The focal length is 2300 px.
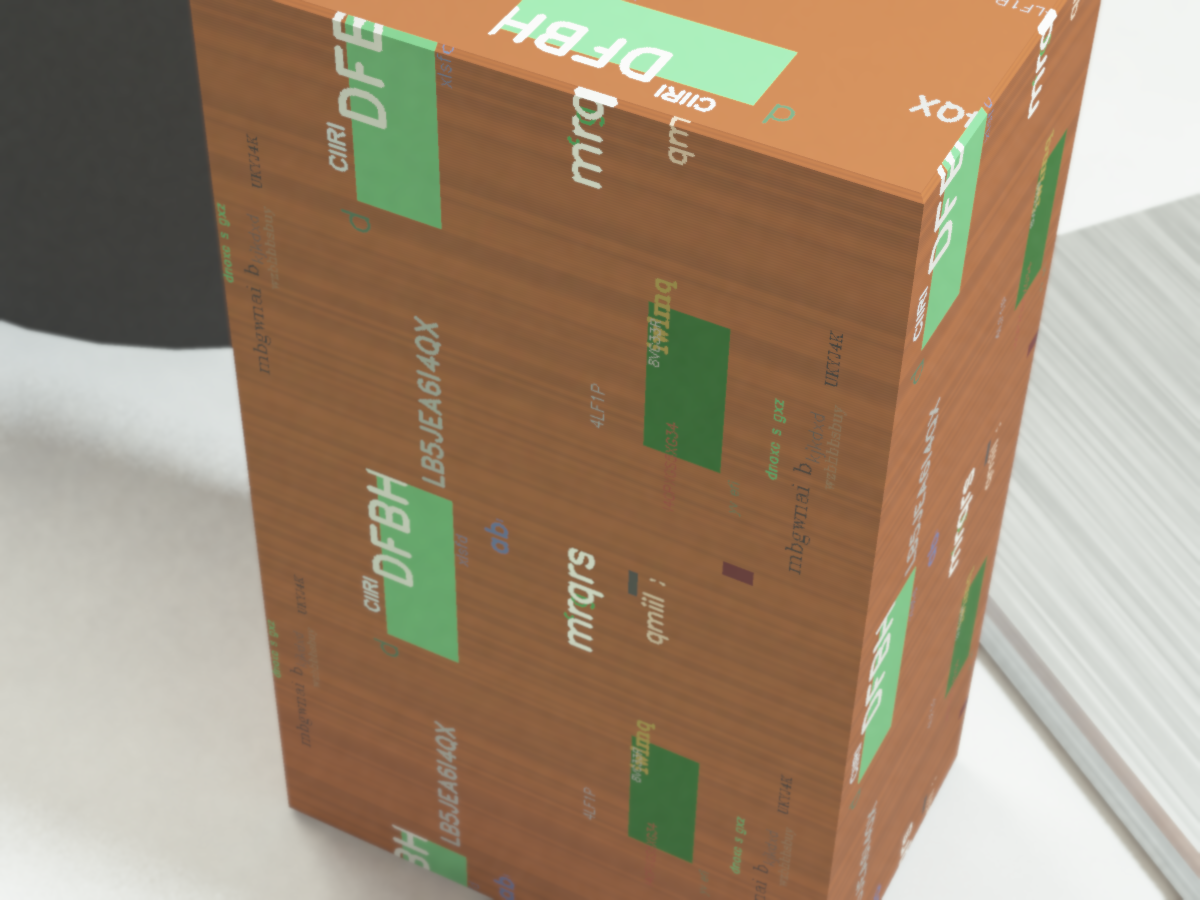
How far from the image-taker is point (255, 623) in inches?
17.19

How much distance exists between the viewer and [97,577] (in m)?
0.445

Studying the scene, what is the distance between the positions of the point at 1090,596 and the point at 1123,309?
8.7cm

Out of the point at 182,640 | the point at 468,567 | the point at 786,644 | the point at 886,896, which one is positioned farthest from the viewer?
the point at 182,640

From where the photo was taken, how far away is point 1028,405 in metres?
0.468

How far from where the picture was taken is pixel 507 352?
0.304 metres

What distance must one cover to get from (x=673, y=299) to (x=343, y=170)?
0.048m

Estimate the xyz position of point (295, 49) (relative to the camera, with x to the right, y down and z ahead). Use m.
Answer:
(-0.038, -0.050, 0.288)

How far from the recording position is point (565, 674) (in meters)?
0.341

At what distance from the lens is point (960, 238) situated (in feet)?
0.913

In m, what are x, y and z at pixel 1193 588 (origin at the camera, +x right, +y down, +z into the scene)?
(0.111, 0.026, 0.431)

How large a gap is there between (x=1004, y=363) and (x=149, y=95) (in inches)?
7.71

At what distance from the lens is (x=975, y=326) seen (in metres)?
0.303

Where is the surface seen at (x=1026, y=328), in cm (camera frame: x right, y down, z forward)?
(6.3, -1.8, 33.7)

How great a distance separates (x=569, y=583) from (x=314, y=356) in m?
0.048

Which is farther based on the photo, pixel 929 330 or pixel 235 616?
pixel 235 616

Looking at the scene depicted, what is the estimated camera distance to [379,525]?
0.341 meters

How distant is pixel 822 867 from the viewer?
34.1 cm

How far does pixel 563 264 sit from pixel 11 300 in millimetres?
239

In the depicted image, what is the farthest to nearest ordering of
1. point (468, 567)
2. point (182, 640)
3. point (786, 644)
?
point (182, 640), point (468, 567), point (786, 644)

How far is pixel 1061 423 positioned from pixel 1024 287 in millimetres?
144

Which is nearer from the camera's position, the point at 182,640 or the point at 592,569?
the point at 592,569
